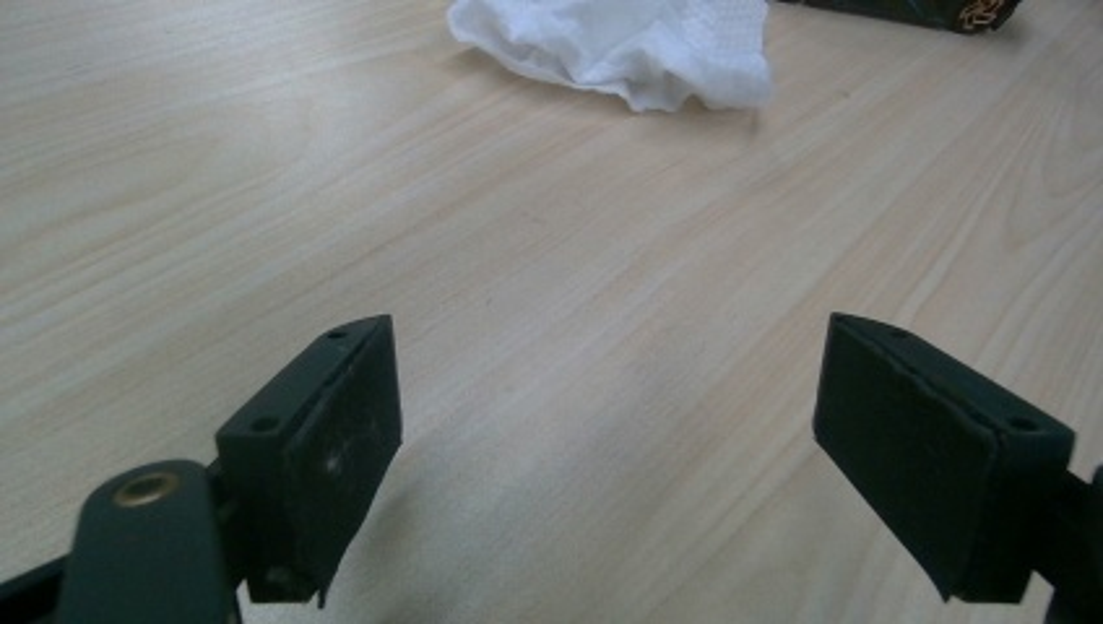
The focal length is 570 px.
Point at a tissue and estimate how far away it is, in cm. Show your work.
Position in the image: (625, 45)
Opposite edges: (492, 55), (763, 55)
Span in the image = 763 - 492 = 271 px
Real span ~ 9.0 cm
Depth = focal length * real span / span in the image = 570 * 9.0 / 271 = 18.9 cm
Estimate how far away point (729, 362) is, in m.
0.140
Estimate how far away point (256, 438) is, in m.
0.062
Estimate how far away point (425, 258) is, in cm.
14.3
